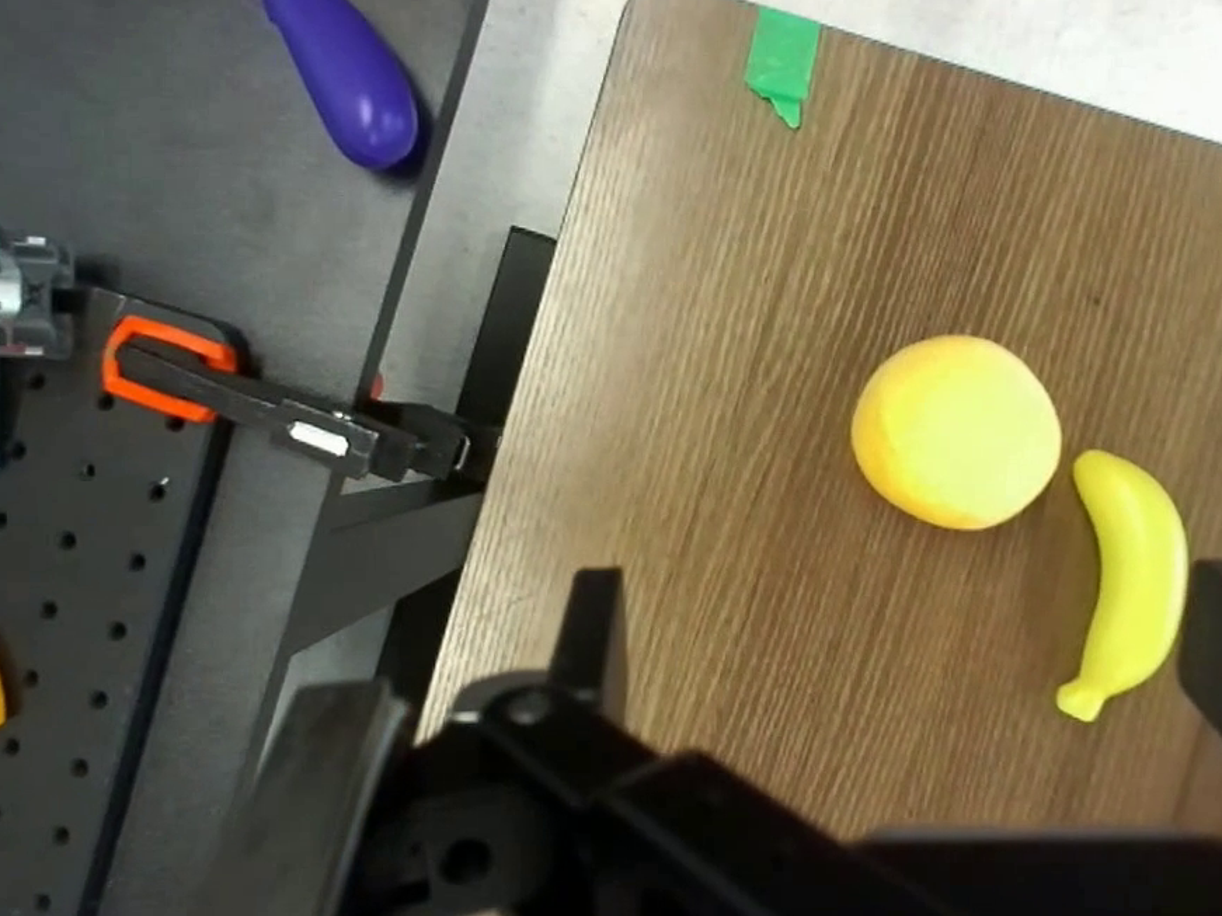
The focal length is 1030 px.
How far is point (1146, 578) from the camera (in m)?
0.37
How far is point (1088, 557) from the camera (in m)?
0.40
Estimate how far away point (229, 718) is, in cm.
37.5
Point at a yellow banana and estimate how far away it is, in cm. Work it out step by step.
Pixel: (1128, 585)
Edges: (1118, 694), (1134, 465)
Size in pixels = sqrt((1134 - 1118)**2 + (694 - 465)**2) = 230 px
Real size ~ 8.5 cm
Distance = focal length * real size / size in pixels = 1030 * 8.5 / 230 = 38.1 cm
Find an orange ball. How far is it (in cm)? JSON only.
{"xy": [958, 432], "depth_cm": 33.6}
